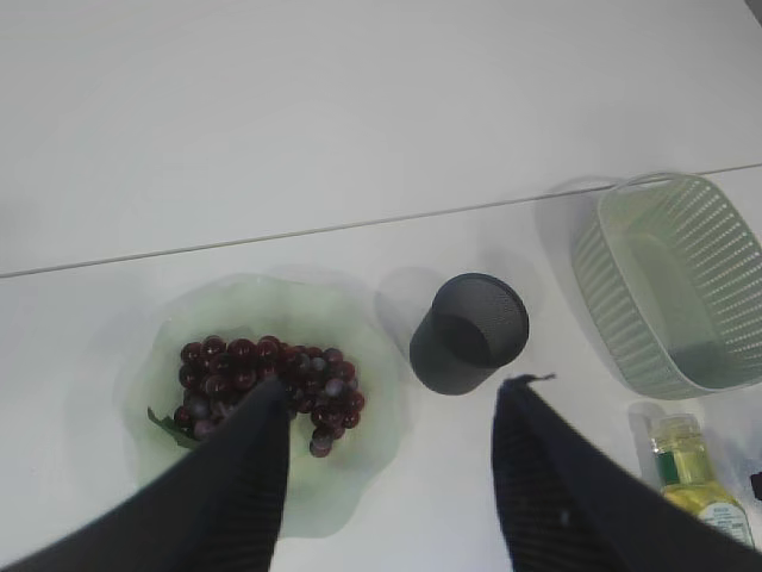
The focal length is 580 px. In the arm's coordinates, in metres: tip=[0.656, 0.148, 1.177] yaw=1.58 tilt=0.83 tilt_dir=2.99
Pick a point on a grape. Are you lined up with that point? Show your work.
Grape: pixel (192, 352)
Going straight down, the gripper lands at: (304, 517)
Error right in the image ≈ -0.098 m
Error up in the image ≈ 0.120 m
Image right, in the arm's axes = (cos(yaw), sin(yaw)) = (cos(1.58), sin(1.58)) = (-0.009, 1.000)
Image up, in the arm's axes = (-sin(yaw), cos(yaw)) = (-1.000, -0.009)
Move = error right * image right + error up * image up = -0.098 * (-0.009, 1.000) + 0.120 * (-1.000, -0.009) = (-0.119, -0.099) m
New position = tip + move = (0.656, 0.148) + (-0.119, -0.099) = (0.537, 0.049) m
Distance to move = sqrt((-0.119)^2 + (-0.099)^2) = 0.155 m
Lined up (within 0.02 m)? 0.155 >= 0.02, so no
